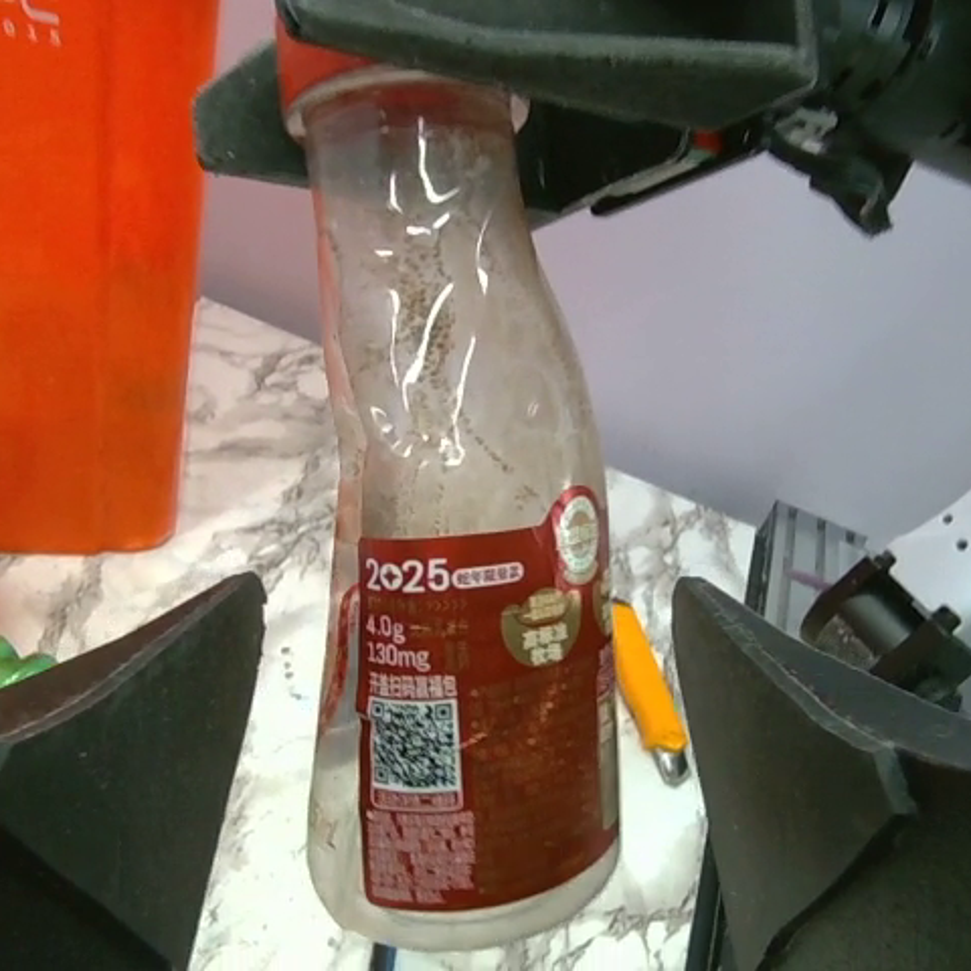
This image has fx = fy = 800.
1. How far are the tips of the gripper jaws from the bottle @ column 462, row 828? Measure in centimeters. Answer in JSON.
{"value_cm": 4.7}
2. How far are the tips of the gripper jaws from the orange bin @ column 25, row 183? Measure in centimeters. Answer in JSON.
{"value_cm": 34.4}
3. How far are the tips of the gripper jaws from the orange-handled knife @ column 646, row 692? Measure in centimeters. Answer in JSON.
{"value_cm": 39.6}
